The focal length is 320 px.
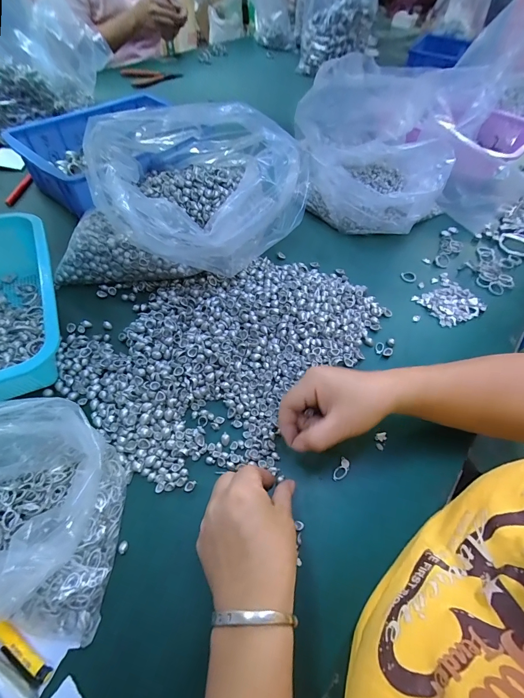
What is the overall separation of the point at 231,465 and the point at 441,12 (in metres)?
1.274

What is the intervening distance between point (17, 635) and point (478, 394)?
0.416 meters

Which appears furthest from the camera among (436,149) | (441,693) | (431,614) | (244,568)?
(436,149)

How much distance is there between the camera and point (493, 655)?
14.2 cm

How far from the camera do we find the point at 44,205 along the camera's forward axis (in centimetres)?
57.5

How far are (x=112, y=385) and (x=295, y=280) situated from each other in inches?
10.72

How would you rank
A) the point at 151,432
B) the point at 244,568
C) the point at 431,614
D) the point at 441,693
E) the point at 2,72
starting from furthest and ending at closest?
the point at 2,72
the point at 151,432
the point at 244,568
the point at 431,614
the point at 441,693

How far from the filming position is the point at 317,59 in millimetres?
984

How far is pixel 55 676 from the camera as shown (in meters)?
0.230

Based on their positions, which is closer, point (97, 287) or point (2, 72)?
point (97, 287)

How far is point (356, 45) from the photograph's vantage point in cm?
95.3

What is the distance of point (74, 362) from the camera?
0.367m

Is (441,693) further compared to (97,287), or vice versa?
(97,287)

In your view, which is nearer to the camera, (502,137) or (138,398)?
(138,398)

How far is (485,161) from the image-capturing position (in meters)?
0.540

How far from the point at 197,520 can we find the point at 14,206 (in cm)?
60.9

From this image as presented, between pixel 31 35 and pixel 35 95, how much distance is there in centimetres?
14.8

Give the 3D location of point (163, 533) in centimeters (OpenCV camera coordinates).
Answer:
(-8.7, 16.4, 28.6)

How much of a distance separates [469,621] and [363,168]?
1.985ft

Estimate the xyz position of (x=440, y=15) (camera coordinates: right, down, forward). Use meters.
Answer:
(0.481, -0.898, 0.871)

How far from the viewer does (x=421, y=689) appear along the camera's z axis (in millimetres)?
141

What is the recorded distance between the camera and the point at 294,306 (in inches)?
16.68

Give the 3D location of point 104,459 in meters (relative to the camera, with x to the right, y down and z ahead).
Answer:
(-0.148, 0.104, 0.305)
